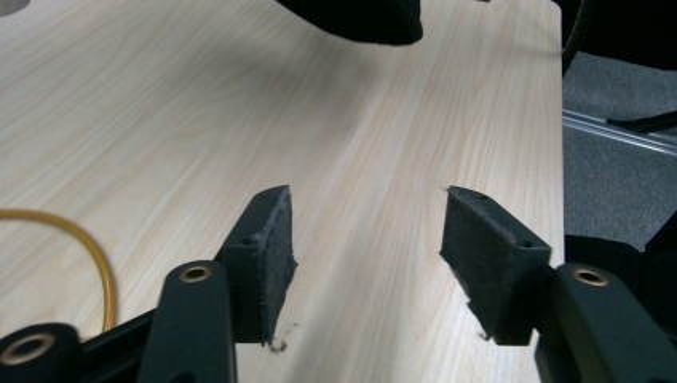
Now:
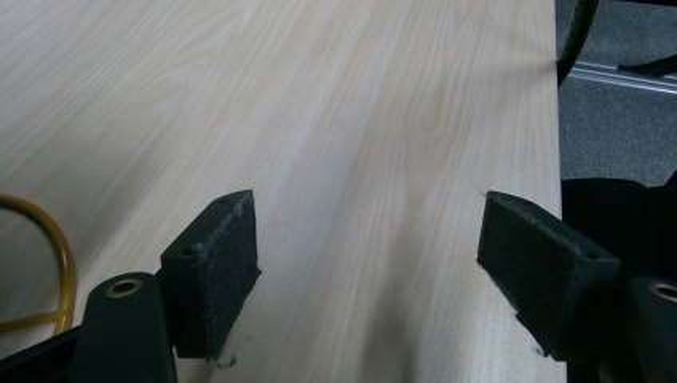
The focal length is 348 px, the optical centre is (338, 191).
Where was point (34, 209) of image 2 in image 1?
[79, 231]
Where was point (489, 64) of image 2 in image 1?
[502, 129]
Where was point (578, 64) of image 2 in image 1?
[570, 113]
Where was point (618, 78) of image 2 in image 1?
[606, 131]
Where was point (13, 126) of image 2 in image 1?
[59, 146]
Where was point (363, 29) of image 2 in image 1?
[389, 83]
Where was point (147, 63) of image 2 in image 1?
[187, 95]
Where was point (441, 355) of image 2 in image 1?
out of view
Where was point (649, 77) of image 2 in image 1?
[634, 133]
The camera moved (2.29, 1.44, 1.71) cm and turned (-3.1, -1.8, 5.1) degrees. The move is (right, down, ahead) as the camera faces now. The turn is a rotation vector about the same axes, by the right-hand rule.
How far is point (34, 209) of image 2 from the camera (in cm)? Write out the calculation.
In image 1: (79, 231)
Lens distortion: small
Corrected for the turn = (79, 231) rotated by (3.1, 1.8, -5.1) degrees = (101, 233)
Shift in x = 101 - 34 = 67 px
Pixels from centre = 101 - 338 = -237 px
Depth = (focal length · move right - pixels from centre · move ahead) / shift = (348 · 2.29 - (-237) · 1.71) / 67 = (796.92 - (-405.27)) / 67 = 1202.19 / 67 = 17.9 cm
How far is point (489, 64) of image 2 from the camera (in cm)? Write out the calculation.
In image 1: (502, 129)
Lens distortion: small
Corrected for the turn = (502, 129) rotated by (3.1, 1.8, -5.1) degrees = (510, 93)
Shift in y = 93 - 64 = 29 px
Pixels from centre = 93 - 191 = -98 px
Depth = (focal length · move down - pixels from centre · move ahead) / shift = (348 · 1.44 - (-98) · 1.71) / 29 = (501.12 - (-167.58)) / 29 = 668.7 / 29 = 23.1 cm
